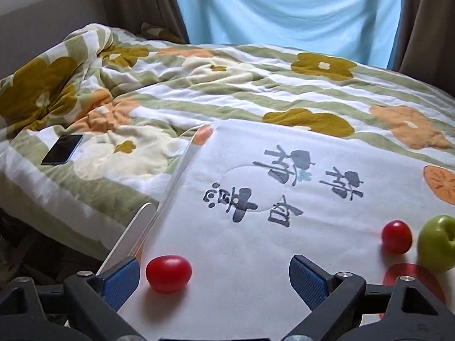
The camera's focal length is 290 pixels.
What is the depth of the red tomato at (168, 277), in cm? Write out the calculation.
Real size: about 3.0 cm
Edge pixels: (168, 255), (168, 294)
Size in pixels = 294 - 255 = 39 px
Distance = focal length * real size / size in pixels = 290 * 3.0 / 39 = 22.3 cm
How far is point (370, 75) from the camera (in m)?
0.964
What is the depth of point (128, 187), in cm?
55.5
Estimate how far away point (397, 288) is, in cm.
8.2
